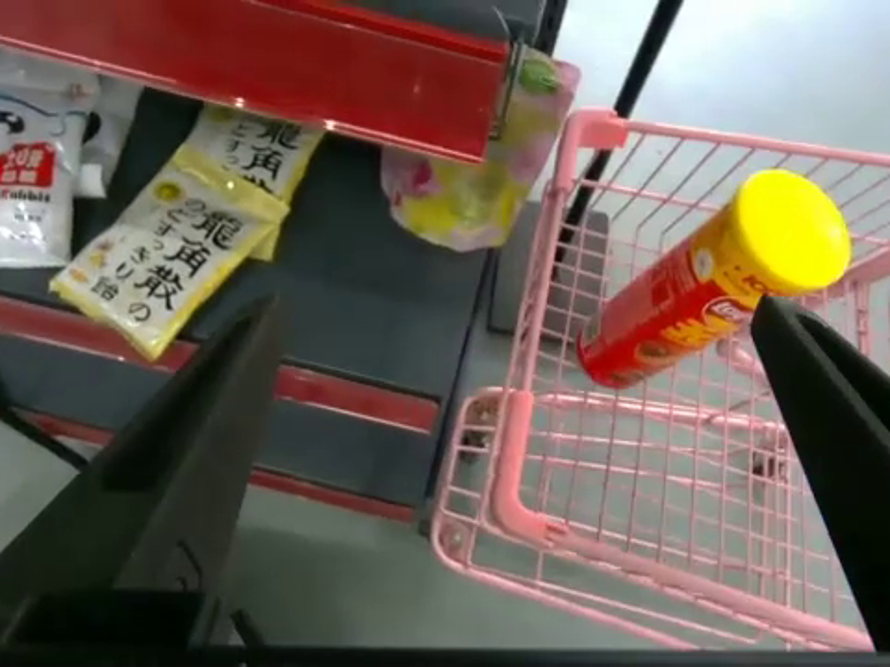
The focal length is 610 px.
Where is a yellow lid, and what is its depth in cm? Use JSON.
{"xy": [788, 219], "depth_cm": 31.7}
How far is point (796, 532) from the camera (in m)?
1.103
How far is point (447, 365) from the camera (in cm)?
58.2
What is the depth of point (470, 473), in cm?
100.4
